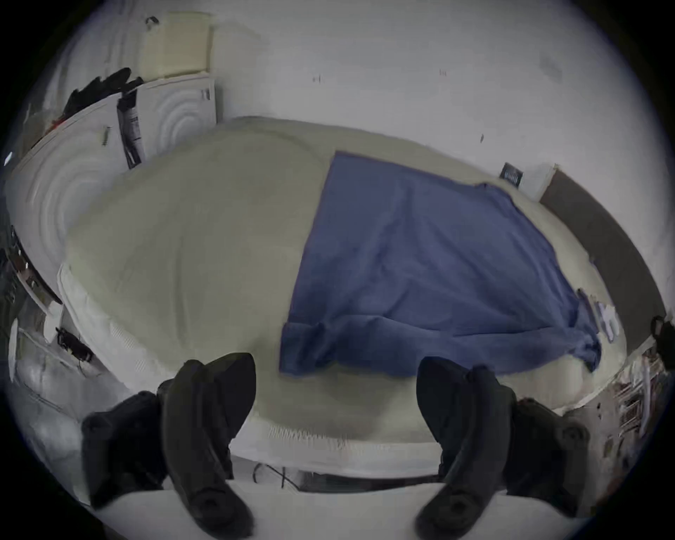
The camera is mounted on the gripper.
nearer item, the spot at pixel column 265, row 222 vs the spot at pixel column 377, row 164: the spot at pixel column 265, row 222
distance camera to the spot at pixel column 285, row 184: 29.1 centimetres
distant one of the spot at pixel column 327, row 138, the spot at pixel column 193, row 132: the spot at pixel column 193, row 132
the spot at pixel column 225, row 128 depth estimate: 56.2 centimetres
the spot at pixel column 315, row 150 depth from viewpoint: 41.0 centimetres
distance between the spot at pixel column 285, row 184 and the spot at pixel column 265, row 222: 9.6 centimetres
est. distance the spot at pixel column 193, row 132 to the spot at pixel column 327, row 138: 81.8 centimetres
